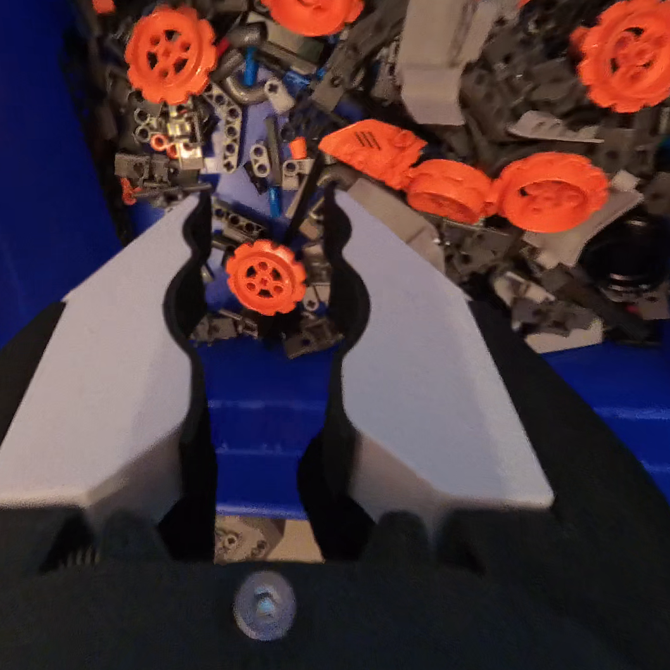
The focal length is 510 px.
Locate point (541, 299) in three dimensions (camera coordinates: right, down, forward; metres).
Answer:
(0.085, -0.019, 0.232)

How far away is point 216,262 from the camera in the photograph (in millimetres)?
257

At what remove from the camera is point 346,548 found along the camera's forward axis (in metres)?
0.158

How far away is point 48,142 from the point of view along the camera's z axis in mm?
187

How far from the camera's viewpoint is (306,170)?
222 mm

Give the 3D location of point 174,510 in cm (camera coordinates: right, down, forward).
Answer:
(-6.4, 6.5, 20.3)

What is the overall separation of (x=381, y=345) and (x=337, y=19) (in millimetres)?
152

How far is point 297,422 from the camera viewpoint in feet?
0.777

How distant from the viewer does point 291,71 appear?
199mm

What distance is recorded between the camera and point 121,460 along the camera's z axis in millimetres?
67

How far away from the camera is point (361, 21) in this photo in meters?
0.175

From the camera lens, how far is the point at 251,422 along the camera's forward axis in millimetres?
237

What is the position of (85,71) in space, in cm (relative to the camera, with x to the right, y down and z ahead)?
(-10.9, -11.5, 19.3)
